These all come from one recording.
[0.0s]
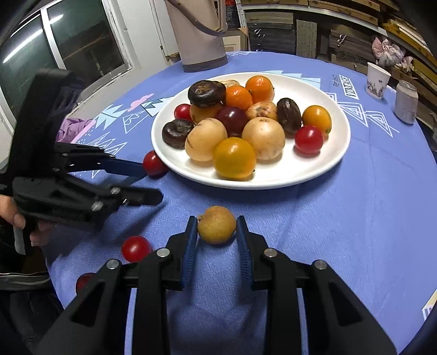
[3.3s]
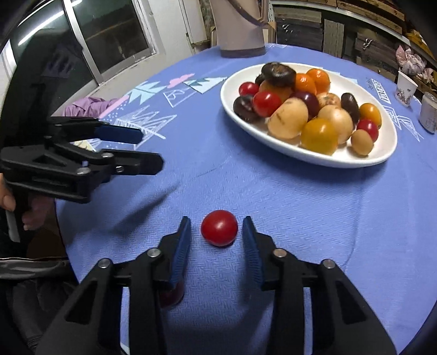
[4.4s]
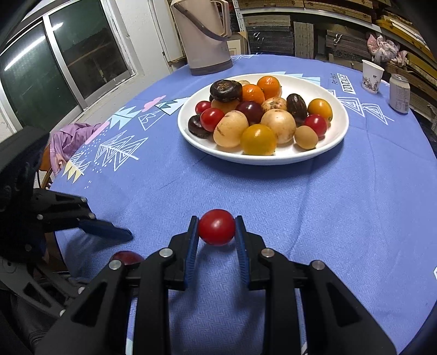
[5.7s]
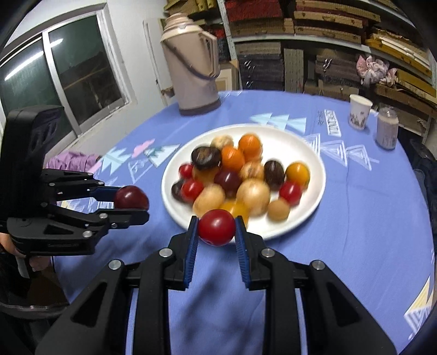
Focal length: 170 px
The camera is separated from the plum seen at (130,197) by 15.0 cm.
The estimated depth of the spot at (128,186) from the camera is 15.8 cm.
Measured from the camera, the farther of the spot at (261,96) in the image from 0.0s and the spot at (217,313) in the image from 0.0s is the spot at (261,96) in the image from 0.0s.
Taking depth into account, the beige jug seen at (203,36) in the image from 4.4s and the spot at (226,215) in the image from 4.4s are 53.7 cm apart.
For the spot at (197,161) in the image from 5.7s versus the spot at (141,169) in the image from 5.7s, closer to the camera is the spot at (197,161) in the image from 5.7s.
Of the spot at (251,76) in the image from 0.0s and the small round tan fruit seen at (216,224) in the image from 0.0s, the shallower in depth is the small round tan fruit seen at (216,224) in the image from 0.0s.
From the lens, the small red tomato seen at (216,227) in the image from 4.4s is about 10.8 cm away.
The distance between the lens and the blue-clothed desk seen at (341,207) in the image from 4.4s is 13.1 cm.
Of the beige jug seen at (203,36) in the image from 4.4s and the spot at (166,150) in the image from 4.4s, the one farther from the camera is the beige jug seen at (203,36) in the image from 4.4s.
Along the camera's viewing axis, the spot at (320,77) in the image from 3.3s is 17.4 cm out.
